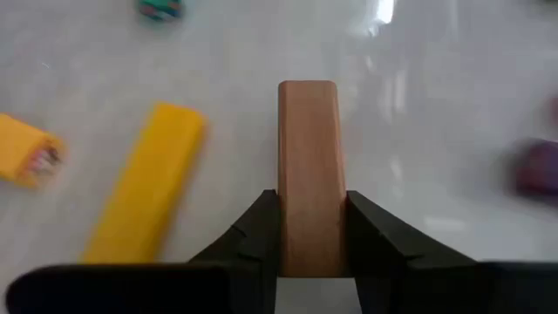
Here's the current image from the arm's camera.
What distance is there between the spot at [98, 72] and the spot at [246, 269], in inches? 6.0
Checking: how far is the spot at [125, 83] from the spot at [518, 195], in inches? 7.8
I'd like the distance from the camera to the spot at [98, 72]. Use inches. 6.0
